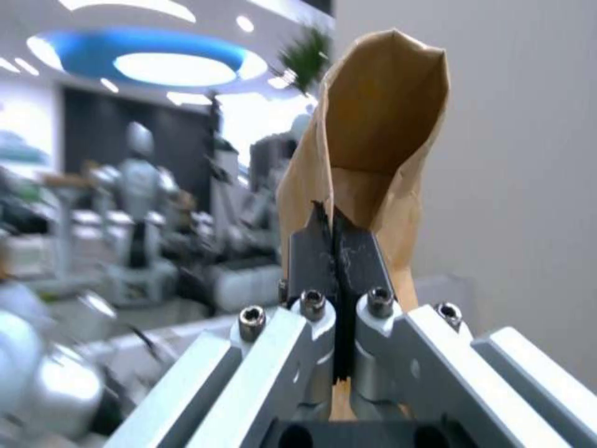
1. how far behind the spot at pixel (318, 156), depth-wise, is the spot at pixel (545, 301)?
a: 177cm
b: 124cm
b: 124cm
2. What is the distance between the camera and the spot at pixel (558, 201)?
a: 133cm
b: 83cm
a: 133cm
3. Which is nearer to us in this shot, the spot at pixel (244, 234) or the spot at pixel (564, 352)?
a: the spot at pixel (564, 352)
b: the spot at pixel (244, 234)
a: the spot at pixel (564, 352)
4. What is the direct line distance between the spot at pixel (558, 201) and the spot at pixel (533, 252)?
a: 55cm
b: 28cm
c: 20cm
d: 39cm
c: 20cm
